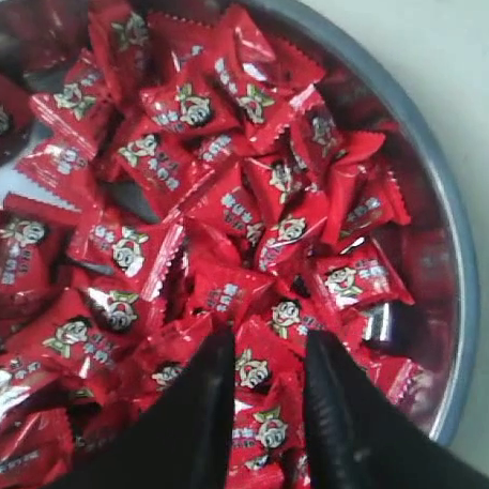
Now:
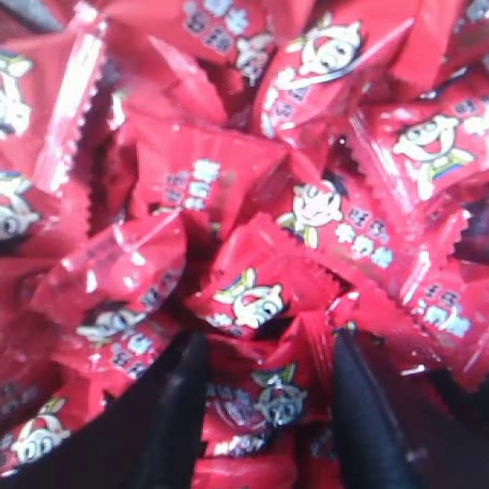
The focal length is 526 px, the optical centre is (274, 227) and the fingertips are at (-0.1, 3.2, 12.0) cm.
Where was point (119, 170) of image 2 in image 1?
[182, 291]
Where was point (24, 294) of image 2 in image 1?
[126, 358]
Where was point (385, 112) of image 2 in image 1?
[321, 263]
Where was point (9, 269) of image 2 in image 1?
[122, 343]
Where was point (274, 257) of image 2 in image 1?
[262, 342]
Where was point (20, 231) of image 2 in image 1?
[127, 325]
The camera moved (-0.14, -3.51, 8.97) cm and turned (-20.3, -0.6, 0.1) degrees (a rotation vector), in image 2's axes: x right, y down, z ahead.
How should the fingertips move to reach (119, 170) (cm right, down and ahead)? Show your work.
Same point in image 1: (182, 291)
Lens distortion: small
With the camera's turn undone = (182, 291) rotated by (20.3, 0.6, -0.1) degrees = (186, 102)
Parallax in y = 102 - 170 = -68 px
Pixels from centre = 102 - 227 = -125 px
Depth = (focal length · move down - pixels from centre · move ahead) / parallax = (526 · (-3.51) - (-125) · 8.97) / (-68) = (-1846.26 - (-1121.25)) / (-68) = -725.01 / (-68) = 10.7 cm
Right of the camera = (x - centre x) · depth / focal length = (119 - 274) · 10.7 / 526 = -3.2 cm
Down from the camera = (y - centre y) · depth / focal length = (170 - 227) · 10.7 / 526 = -1.2 cm
Offset = (right, down, depth) - fingertips = (-3.2, -1.2, 10.7) - (-0.1, 3.2, 12.0) = (-3.1, -4.4, -1.3) cm
Would the fingertips close on that exact spot? no
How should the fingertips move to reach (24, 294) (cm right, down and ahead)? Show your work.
Same point in image 1: (126, 358)
Lens distortion: small
With the camera's turn undone = (126, 358) rotated by (20.3, 0.6, -0.1) degrees = (135, 169)
Parallax in y = 169 - 294 = -125 px
Pixels from centre = 169 - 227 = -58 px
Depth = (focal length · move down - pixels from centre · move ahead) / parallax = (526 · (-3.51) - (-58) · 8.97) / (-125) = (-1846.26 - (-520.26)) / (-125) = -1326 / (-125) = 10.6 cm
Right of the camera = (x - centre x) · depth / focal length = (24 - 274) · 10.6 / 526 = -5.0 cm
Down from the camera = (y - centre y) · depth / focal length = (294 - 227) · 10.6 / 526 = 1.4 cm
Offset = (right, down, depth) - fingertips = (-5.0, 1.4, 10.6) - (-0.1, 3.2, 12.0) = (-4.9, -1.8, -1.4) cm
Would the fingertips close on that exact spot? no
